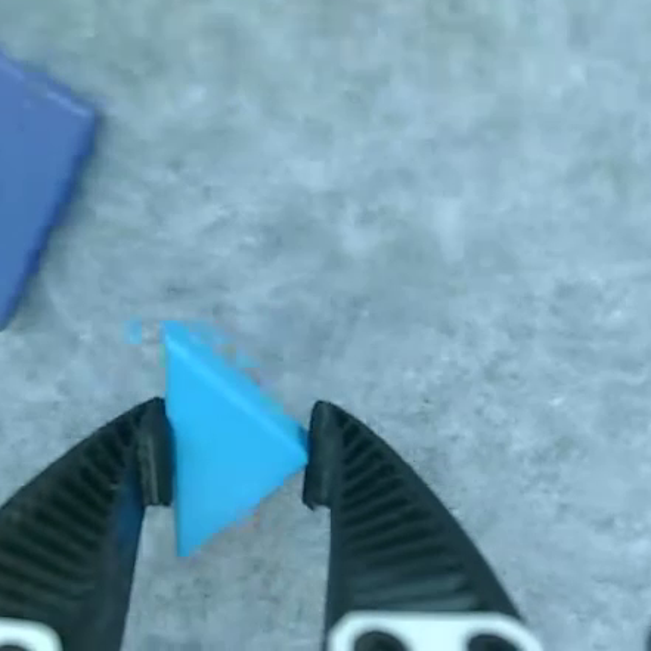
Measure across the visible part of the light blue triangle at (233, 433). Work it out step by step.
Actual span ≈ 2.4 cm
Edges: (174, 438), (301, 428)
Span in the image = √((301 − 174)² + (438 − 428)²) = 127 px
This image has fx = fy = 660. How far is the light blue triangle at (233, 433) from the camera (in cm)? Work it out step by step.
Distance = focal length × actual span ÷ span in the image = 660 × 2.4 ÷ 127 = 12.5 cm
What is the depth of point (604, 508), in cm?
14.6
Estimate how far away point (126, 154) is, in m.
0.12
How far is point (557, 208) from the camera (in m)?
0.12
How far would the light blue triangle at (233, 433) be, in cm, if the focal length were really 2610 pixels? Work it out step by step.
Distance = focal length × actual span ÷ span in the image = 2610 × 2.4 ÷ 127 = 49.3 cm
